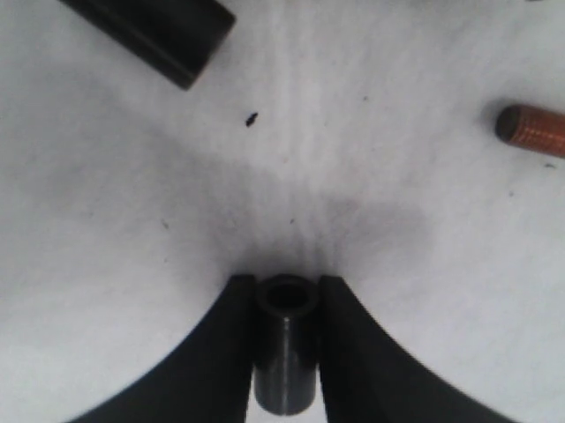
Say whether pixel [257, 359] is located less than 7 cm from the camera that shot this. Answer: Nope
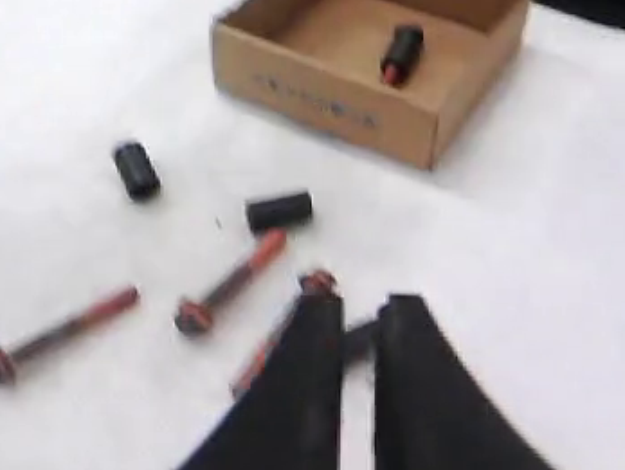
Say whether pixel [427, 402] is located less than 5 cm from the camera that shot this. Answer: Nope
